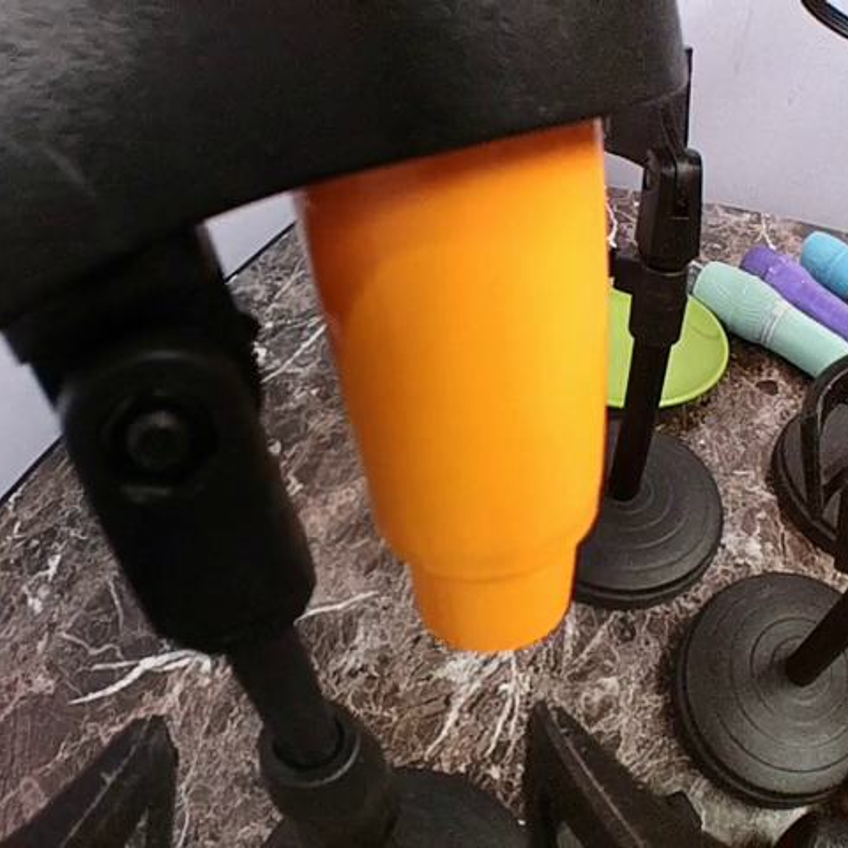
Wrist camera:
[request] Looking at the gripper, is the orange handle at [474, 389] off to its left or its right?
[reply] right
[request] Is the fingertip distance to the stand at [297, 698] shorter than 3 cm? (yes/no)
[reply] yes
